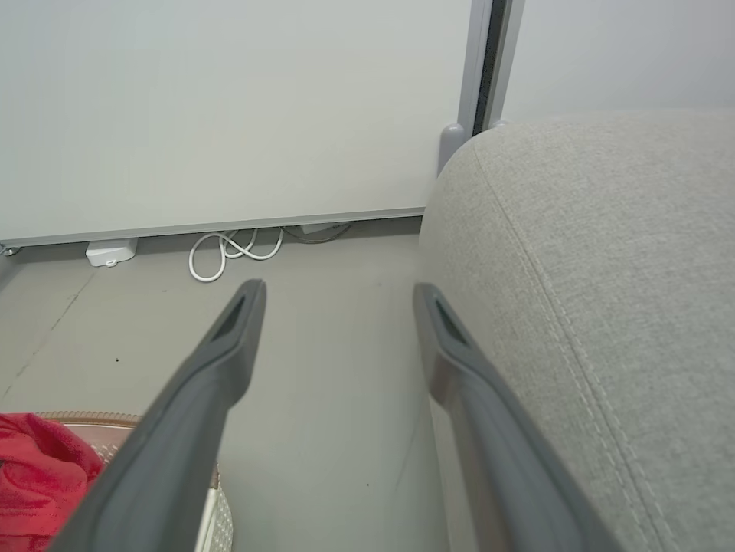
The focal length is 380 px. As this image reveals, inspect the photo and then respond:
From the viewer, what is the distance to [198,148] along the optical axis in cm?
62.6

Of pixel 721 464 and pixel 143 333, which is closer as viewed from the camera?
pixel 721 464

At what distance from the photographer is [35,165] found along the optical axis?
2.028 ft

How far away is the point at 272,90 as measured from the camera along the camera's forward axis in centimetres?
57.5

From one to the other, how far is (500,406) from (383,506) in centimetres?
43.7

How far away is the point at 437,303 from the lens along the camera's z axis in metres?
0.098

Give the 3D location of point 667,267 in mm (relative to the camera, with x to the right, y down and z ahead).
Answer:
(153, -4, 196)

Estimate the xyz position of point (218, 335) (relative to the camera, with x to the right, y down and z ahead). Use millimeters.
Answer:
(-35, 14, 84)

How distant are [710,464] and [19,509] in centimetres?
39.2

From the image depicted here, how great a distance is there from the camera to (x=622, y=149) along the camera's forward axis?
28.8 cm

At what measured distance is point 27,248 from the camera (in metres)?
0.817

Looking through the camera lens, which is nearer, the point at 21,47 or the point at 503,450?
the point at 503,450

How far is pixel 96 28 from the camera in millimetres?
492

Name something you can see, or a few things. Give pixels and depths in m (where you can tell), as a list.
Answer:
- seat (659, 269): 0.196 m
- looped white cable (230, 249)
- small white box (112, 251): 0.757 m

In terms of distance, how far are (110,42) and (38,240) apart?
469 mm

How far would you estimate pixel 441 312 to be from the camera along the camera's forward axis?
95 millimetres

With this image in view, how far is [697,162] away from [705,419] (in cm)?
20.2

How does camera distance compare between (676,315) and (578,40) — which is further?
(578,40)
